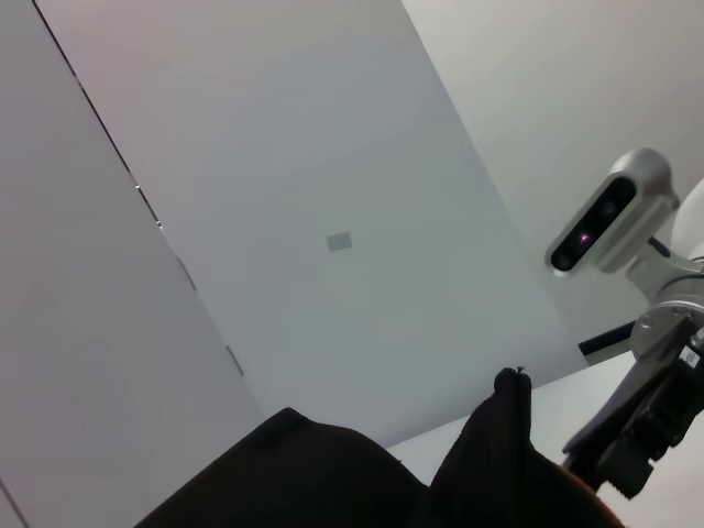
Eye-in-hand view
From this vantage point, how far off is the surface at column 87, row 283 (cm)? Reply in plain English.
Seen from the camera, the surface at column 87, row 283 lies at a depth of 71.6 cm.
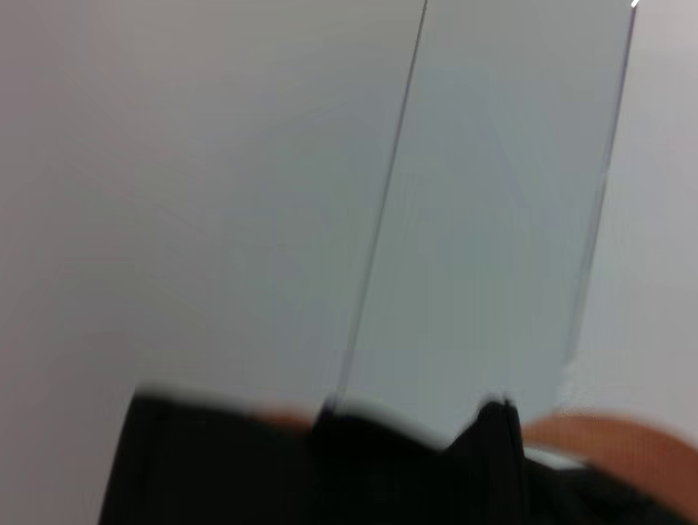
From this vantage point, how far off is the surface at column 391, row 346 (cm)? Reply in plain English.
Seen from the camera, the surface at column 391, row 346 lies at a depth of 62.9 cm.
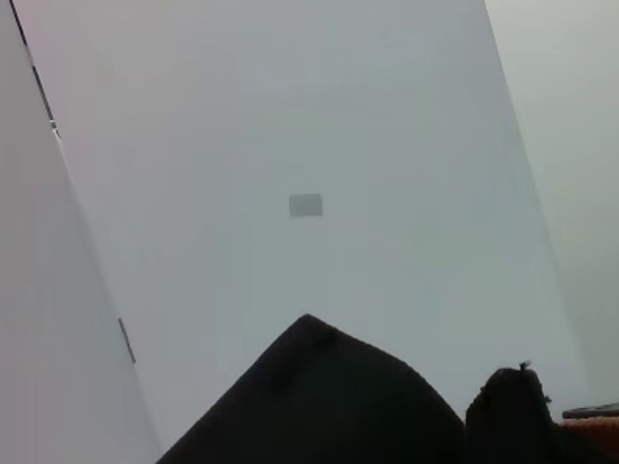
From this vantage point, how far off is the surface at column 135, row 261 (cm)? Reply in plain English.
Seen from the camera, the surface at column 135, row 261 lies at a depth of 92.4 cm.
